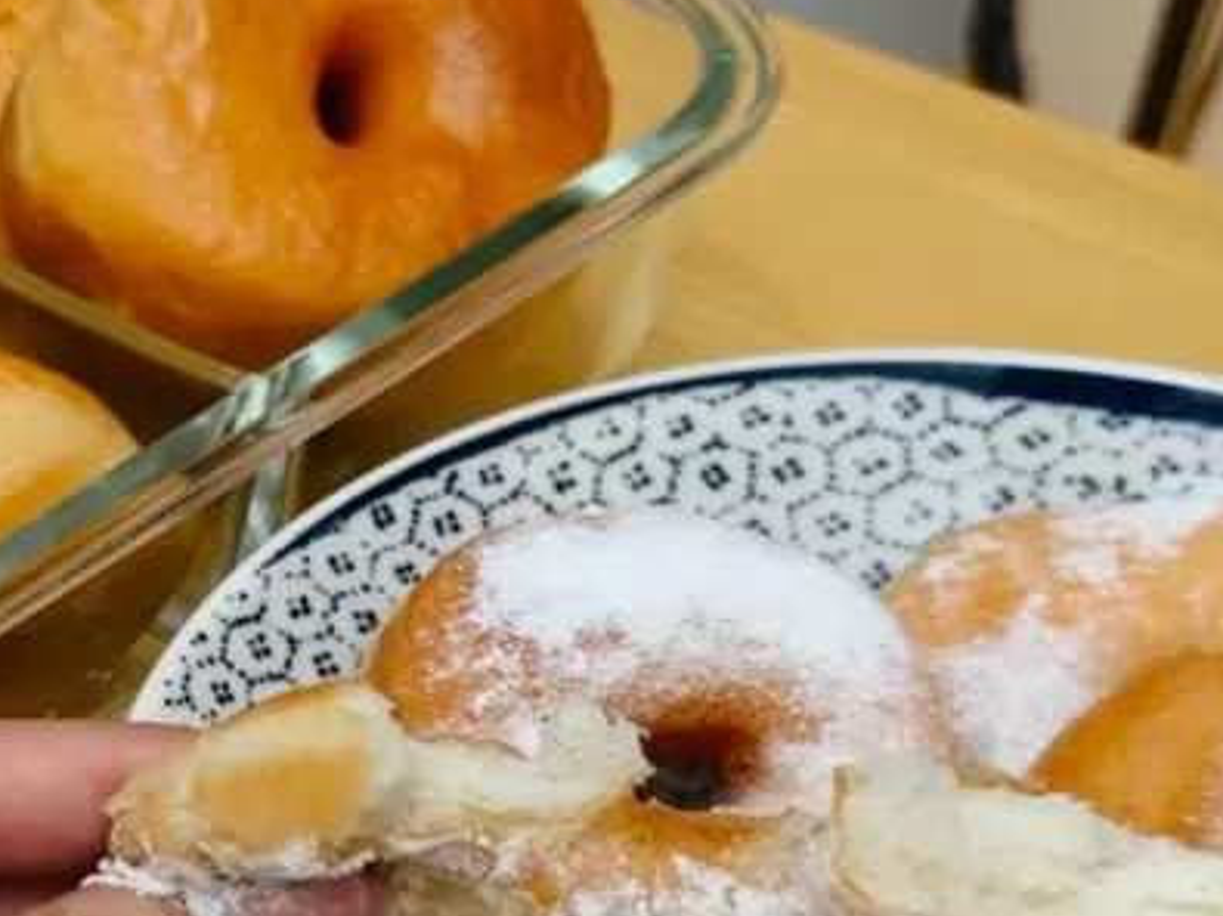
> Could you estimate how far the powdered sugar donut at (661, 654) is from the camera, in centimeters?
45.2 cm
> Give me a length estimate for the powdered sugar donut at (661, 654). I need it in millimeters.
69 mm
